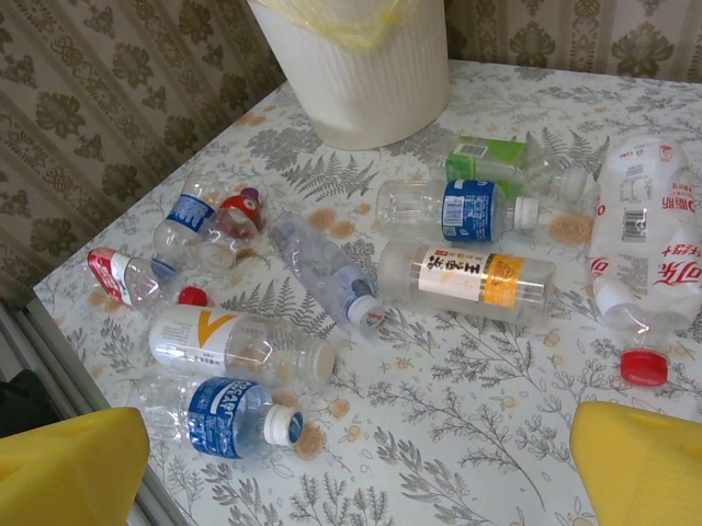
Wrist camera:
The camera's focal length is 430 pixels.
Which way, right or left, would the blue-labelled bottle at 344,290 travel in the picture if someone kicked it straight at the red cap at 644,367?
right
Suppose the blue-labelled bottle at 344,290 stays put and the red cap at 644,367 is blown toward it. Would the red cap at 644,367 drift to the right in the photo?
no
